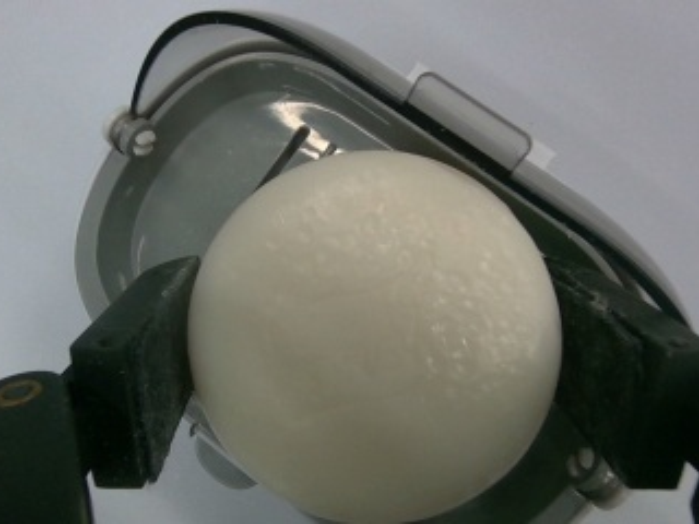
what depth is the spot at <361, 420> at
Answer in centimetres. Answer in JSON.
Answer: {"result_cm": 7.5}
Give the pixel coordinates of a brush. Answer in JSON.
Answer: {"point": null}
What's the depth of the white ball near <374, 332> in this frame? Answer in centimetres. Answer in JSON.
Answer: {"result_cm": 7.5}
